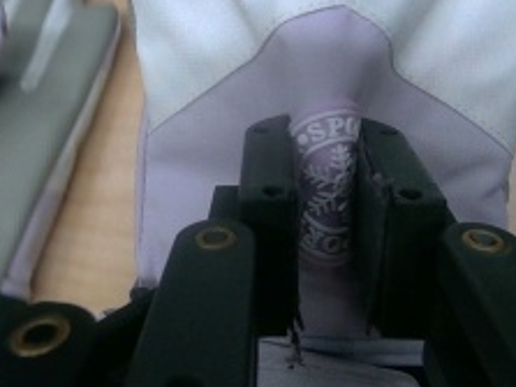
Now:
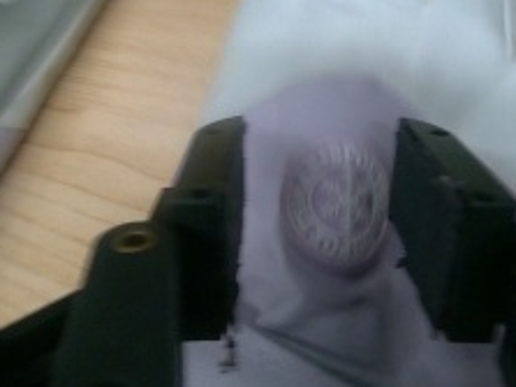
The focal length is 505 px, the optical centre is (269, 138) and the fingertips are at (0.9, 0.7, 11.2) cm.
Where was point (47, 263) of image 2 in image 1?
[105, 296]
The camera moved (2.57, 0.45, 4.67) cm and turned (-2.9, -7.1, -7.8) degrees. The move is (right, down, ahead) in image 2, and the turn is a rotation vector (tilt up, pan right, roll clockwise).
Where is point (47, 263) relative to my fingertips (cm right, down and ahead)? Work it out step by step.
Same point in image 1: (105, 296)
Lens distortion: small
Corrected for the turn = (105, 296) rotated by (2.9, 7.1, 7.8) degrees = (156, 245)
Parallax in x = 156 - 47 = 109 px
Pixels from centre = 156 - 269 = -113 px
Depth = (focal length * move right - pixels from centre * move ahead) / parallax = (505 * 2.57 - (-113) * 4.67) / 109 = (1297.85 - (-527.71)) / 109 = 1825.56 / 109 = 16.7 cm
Right of the camera = (x - centre x) * depth / focal length = (47 - 269) * 16.7 / 505 = -7.3 cm
Down from the camera = (y - centre y) * depth / focal length = (263 - 138) * 16.7 / 505 = 4.1 cm
Offset = (right, down, depth) - fingertips = (-7.3, 4.1, 16.7) - (0.9, 0.7, 11.2) = (-8.2, 3.4, 5.5) cm
Between the fingers? no
